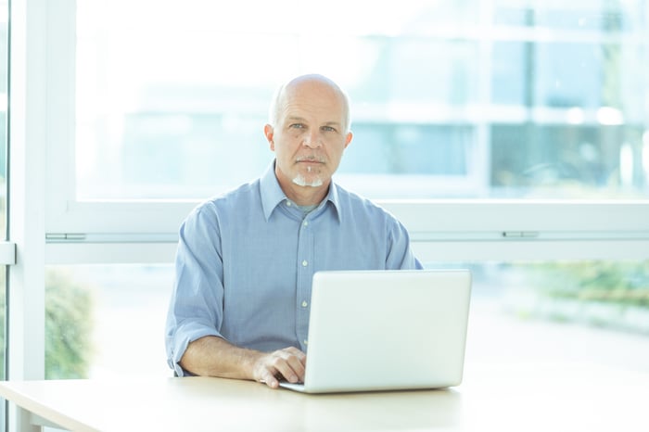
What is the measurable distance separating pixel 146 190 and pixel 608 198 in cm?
185

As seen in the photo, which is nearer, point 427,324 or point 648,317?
point 427,324

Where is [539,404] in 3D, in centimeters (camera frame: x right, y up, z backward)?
(46, -41, -343)

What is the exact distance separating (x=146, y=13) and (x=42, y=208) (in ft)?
2.65

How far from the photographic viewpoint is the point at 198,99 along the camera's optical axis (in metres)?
5.43

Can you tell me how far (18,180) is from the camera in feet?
16.3

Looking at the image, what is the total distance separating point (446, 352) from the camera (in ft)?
11.7

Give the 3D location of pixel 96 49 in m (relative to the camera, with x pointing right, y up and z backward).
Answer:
(-0.75, 0.55, -5.24)

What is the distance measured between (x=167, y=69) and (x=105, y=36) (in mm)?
250

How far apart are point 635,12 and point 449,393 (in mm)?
2903

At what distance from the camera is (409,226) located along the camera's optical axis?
560cm

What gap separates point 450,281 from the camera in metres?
3.50

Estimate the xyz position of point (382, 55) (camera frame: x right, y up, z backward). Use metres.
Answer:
(0.21, 0.57, -5.69)

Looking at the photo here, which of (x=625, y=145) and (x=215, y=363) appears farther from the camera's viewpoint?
(x=625, y=145)

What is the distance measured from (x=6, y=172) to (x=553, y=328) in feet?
7.41

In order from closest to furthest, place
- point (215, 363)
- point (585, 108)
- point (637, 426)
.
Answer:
point (637, 426) → point (215, 363) → point (585, 108)

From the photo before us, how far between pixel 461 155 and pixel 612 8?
850mm

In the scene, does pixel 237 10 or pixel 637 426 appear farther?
pixel 237 10

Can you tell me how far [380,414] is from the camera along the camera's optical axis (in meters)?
3.17

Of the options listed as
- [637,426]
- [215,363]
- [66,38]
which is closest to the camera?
[637,426]

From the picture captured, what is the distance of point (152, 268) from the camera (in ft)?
17.4

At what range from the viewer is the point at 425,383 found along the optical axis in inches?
141

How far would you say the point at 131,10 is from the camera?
5.31 metres
